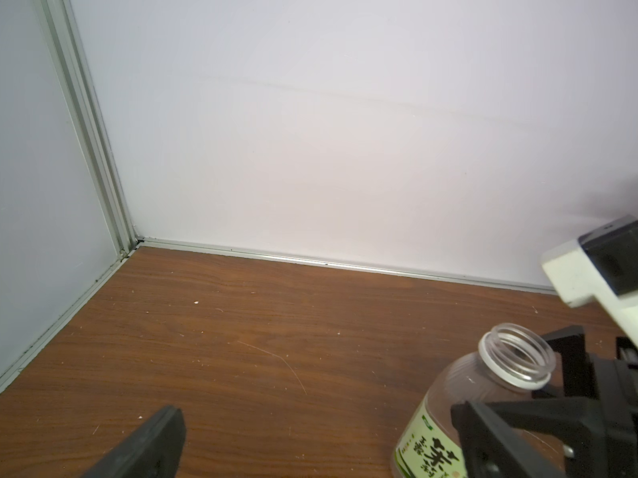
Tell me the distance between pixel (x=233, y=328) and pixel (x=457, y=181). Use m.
roughly 0.451m
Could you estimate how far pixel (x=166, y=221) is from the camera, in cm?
roughly 55.4cm
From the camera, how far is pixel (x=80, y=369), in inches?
roughly 12.0in
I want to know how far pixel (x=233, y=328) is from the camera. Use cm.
roughly 39.0cm
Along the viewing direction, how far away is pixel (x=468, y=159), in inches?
roughly 19.0in
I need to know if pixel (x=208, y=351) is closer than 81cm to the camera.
yep
